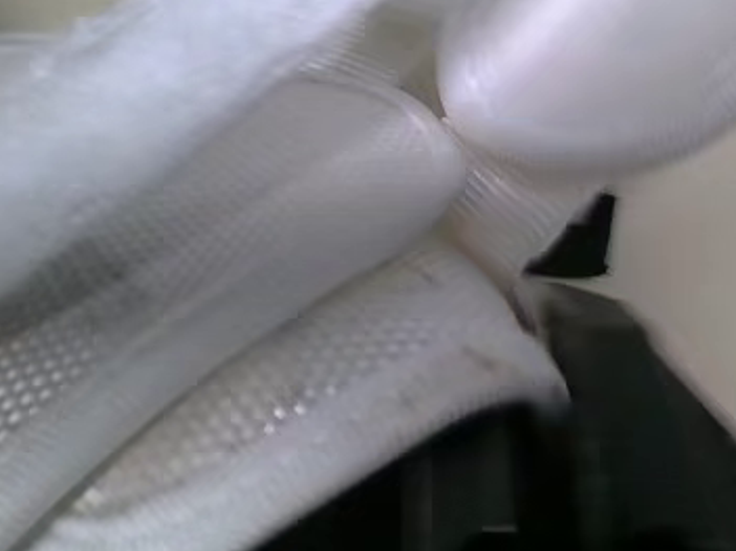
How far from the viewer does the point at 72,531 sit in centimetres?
5.7

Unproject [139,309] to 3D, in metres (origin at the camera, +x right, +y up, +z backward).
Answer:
(-0.016, -0.002, -0.060)

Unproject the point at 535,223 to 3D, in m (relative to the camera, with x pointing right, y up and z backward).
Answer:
(0.016, 0.005, -0.076)

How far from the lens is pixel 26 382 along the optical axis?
0.193ft

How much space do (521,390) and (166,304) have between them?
2.7cm

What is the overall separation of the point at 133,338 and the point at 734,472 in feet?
0.15

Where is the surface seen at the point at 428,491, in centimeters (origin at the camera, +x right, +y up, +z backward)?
(0.4, -1.5, -5.7)

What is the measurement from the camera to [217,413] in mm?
58

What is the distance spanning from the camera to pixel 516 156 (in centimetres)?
6.9

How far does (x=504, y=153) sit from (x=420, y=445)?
26 millimetres

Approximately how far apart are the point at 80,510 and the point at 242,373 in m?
0.01

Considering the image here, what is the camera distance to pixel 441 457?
0.196 feet

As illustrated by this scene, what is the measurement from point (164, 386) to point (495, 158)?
3.3 cm

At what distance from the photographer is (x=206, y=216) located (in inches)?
2.43

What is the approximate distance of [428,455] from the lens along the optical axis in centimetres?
6.0

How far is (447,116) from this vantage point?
6.9 cm

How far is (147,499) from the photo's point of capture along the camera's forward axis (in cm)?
5.6
